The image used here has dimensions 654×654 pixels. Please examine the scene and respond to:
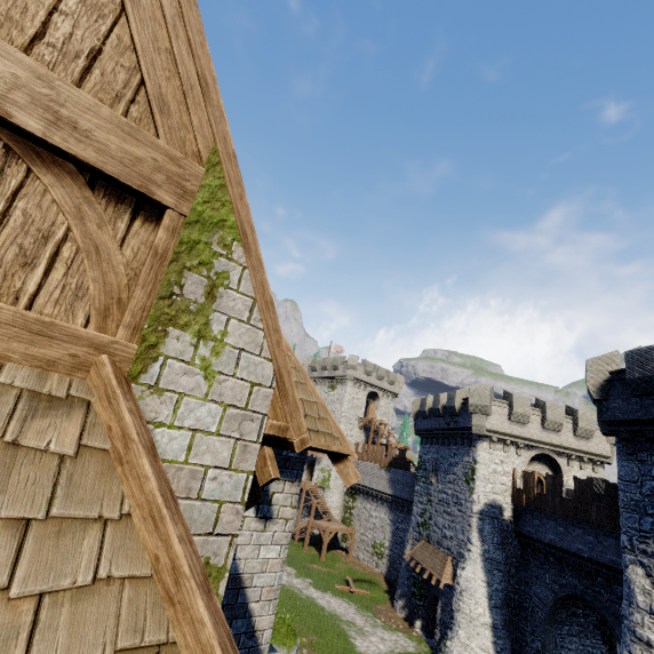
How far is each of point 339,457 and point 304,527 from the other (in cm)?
4167

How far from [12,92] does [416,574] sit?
115 ft

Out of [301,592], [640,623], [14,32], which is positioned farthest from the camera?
[301,592]

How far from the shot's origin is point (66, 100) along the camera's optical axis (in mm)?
1990

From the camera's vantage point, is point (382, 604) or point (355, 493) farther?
point (355, 493)

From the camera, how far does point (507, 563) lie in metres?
23.1

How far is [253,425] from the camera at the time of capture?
2452 mm

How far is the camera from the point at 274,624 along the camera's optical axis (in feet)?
52.1

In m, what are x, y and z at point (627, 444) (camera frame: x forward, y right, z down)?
(14.88, 12.22, 4.78)

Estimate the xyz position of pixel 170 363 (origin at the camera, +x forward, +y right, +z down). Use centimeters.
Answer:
(217, -92, 21)

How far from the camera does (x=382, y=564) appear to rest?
37060mm

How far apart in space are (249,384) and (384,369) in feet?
170

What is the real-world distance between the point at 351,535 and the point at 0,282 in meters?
45.3

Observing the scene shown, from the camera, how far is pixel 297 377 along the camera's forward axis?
21.6ft

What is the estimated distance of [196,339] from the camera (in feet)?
7.48

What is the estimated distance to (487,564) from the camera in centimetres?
2261

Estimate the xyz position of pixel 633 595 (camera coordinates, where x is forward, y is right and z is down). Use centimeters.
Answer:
(1325, 1109, 970)

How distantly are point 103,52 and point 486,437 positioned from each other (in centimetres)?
2769

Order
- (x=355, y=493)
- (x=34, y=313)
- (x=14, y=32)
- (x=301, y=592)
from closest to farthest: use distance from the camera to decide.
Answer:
(x=34, y=313)
(x=14, y=32)
(x=301, y=592)
(x=355, y=493)

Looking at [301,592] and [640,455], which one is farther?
[301,592]

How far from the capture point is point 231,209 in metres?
2.55

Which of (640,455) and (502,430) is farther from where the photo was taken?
(502,430)

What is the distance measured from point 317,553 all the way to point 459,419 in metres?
24.0
